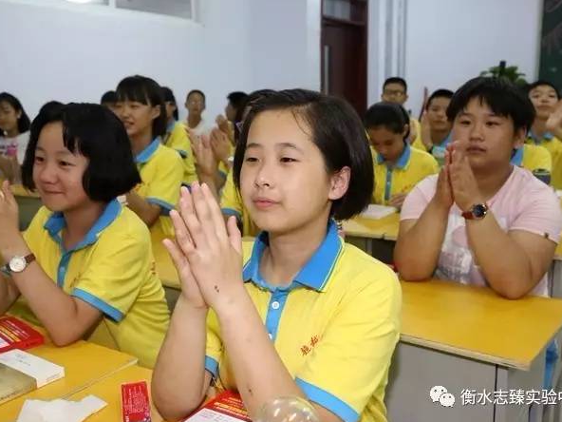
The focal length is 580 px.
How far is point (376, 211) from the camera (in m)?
3.012
